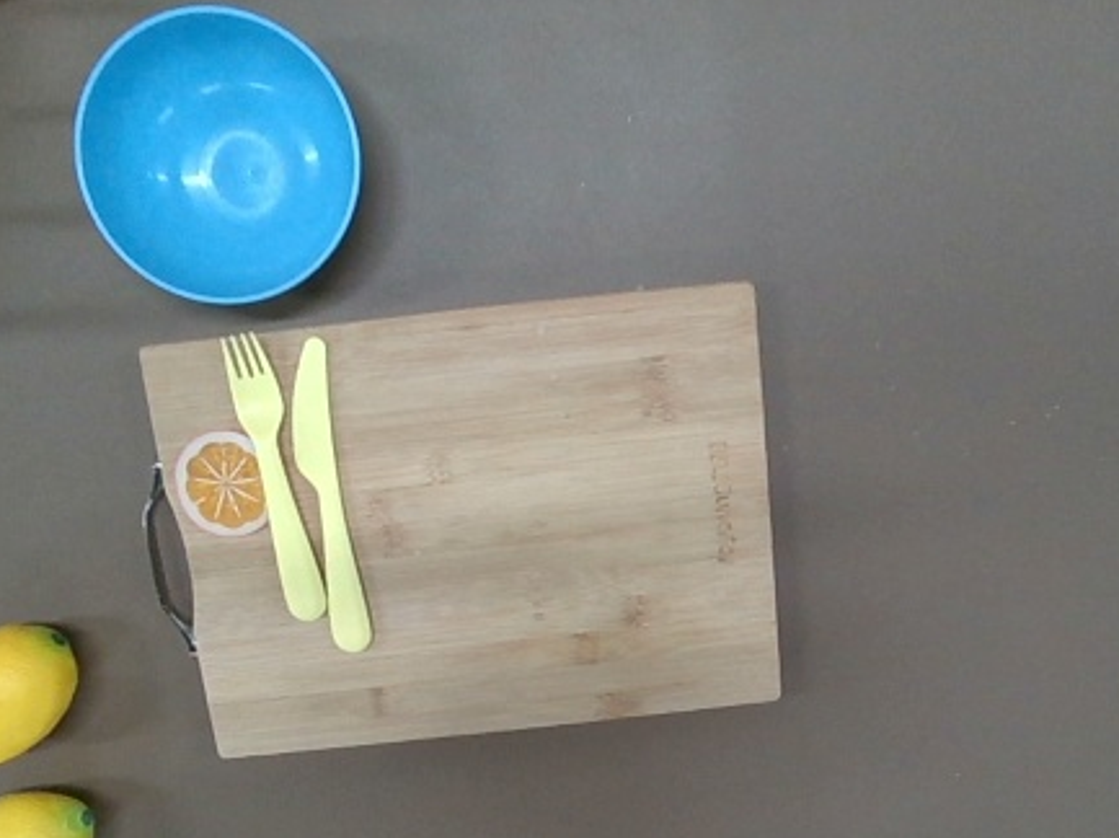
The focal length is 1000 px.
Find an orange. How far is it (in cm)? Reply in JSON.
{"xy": [220, 484], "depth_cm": 54.0}
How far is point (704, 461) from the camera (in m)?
0.546
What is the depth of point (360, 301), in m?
0.538
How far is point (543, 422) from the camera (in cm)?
54.0
